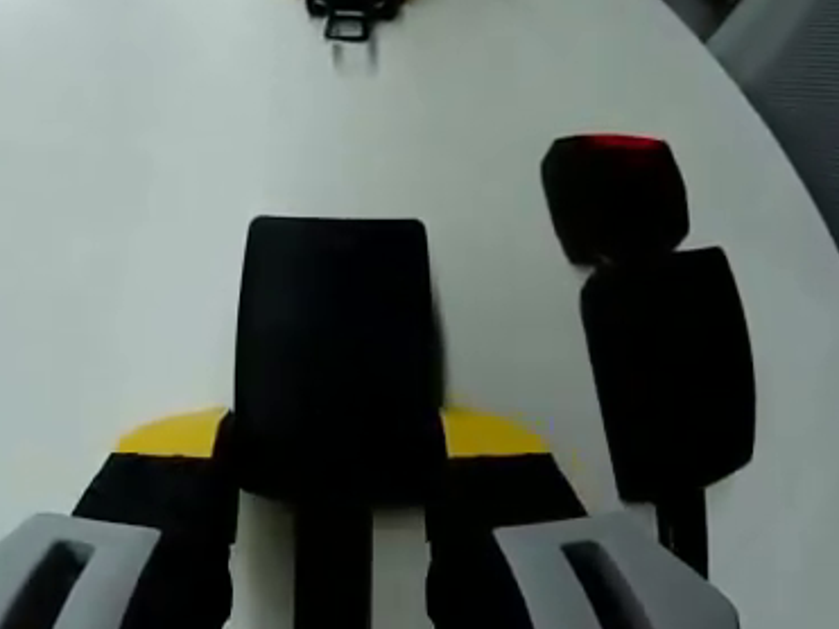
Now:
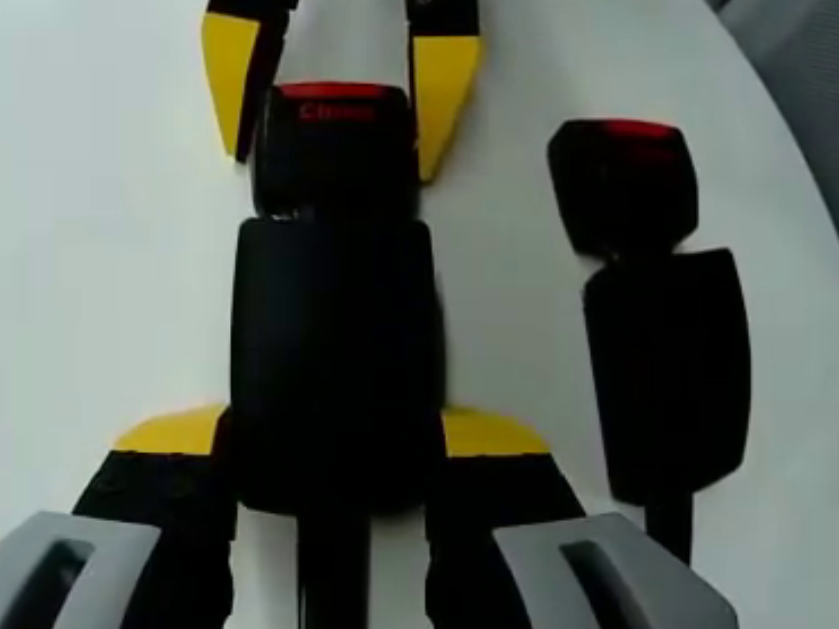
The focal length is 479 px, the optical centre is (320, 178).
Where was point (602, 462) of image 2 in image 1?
[607, 460]
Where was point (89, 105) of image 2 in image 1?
[104, 130]
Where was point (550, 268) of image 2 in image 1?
[547, 275]
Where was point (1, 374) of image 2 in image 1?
[5, 376]
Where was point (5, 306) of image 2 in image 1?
[14, 312]
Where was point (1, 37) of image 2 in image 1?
[20, 68]
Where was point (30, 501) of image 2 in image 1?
[29, 502]
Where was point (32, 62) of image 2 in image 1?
[51, 91]
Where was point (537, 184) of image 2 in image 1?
[532, 201]
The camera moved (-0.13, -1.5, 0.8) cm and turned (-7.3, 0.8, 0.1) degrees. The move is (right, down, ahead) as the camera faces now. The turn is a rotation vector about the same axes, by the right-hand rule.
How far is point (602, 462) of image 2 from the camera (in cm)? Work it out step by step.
Same point in image 1: (607, 460)
Lens distortion: too large to triangulate
Depth by eye ≈ 10.8 cm
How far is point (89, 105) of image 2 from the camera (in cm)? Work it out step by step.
Same point in image 1: (104, 130)
Lens distortion: too large to triangulate
Depth by eye ≈ 18.4 cm
